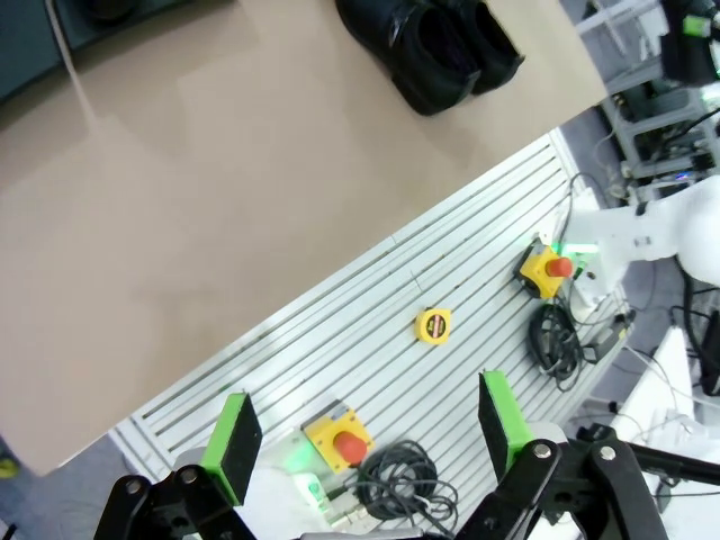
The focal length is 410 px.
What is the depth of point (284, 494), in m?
0.505
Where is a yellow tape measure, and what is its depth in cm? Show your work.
Location: (433, 324)
Endpoints: (432, 308), (432, 343)
Size in pixels = 343 - 308 = 35 px
Real size: about 5.7 cm
Depth = focal length * real size / size in pixels = 410 * 5.7 / 35 = 66.8 cm
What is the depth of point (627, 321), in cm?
88.3
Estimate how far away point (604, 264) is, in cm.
74.3
